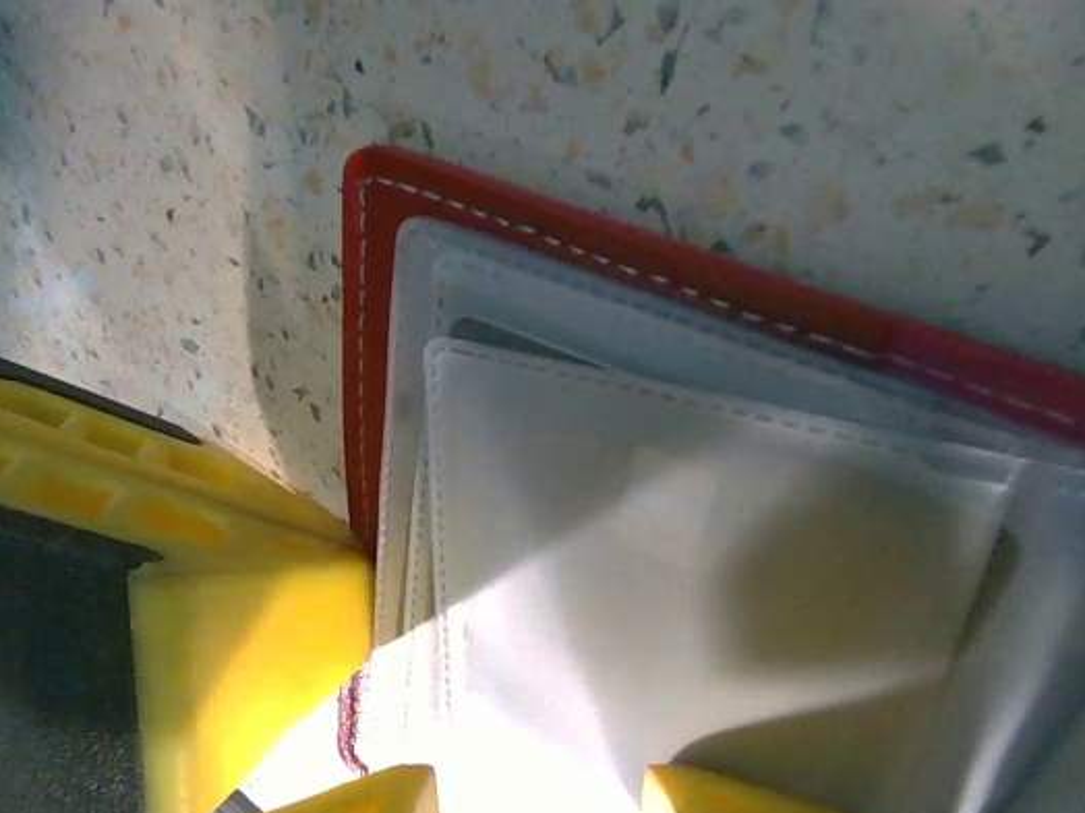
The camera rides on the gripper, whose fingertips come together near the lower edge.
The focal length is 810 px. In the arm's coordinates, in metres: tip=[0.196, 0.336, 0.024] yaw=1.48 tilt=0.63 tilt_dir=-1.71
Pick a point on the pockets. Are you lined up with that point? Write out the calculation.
Pockets: at (694, 561)
Where the gripper would land if lowered vertically: (584, 762)
Error right in the image ≈ 0.012 m
Error up in the image ≈ 0.032 m
Image right, in the arm's axes = (cos(yaw), sin(yaw)) = (cos(1.48), sin(1.48)) = (0.091, 0.996)
Image up, in the arm's axes = (-sin(yaw), cos(yaw)) = (-0.996, 0.091)
Move = error right × image right + error up × image up = 0.012 × (0.091, 0.996) + 0.032 × (-0.996, 0.091) = (-0.031, 0.015) m
Target = tip + move = (0.196, 0.336) + (-0.031, 0.015) = (0.165, 0.351) m
Distance to move = √((-0.031)² + 0.015²) = 0.034 m
Lined up (within 0.02 m)? 0.034 ≥ 0.02, so no
